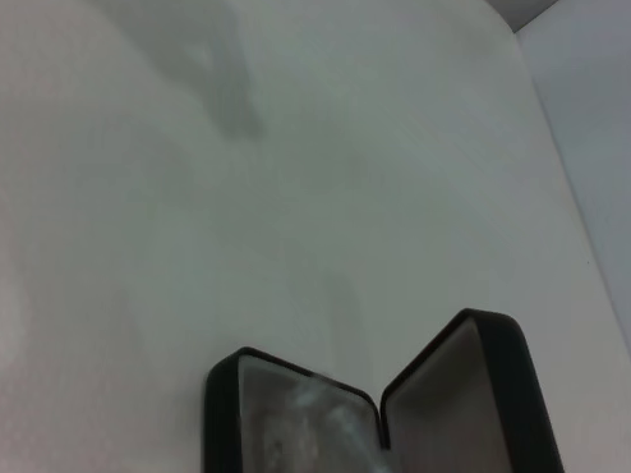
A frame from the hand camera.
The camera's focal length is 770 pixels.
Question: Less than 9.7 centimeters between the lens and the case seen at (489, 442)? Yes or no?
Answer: No

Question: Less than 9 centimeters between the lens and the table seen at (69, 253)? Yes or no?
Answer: No

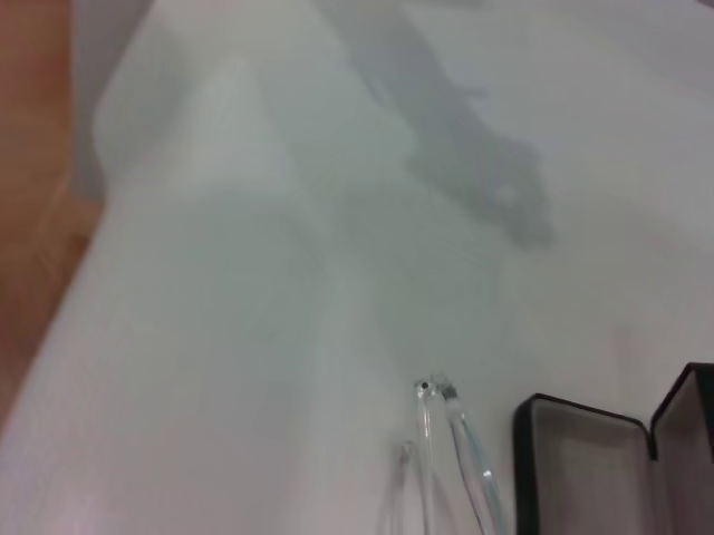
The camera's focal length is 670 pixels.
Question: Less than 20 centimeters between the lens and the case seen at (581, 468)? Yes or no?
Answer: No

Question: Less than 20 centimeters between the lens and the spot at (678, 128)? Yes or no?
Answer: No

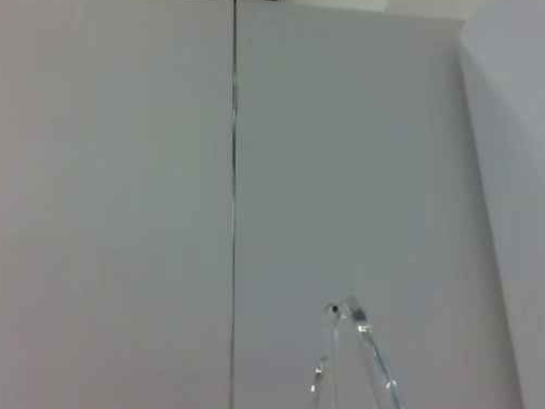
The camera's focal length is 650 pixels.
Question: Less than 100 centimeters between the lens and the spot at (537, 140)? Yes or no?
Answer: Yes

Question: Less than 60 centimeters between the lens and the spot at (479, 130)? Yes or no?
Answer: No

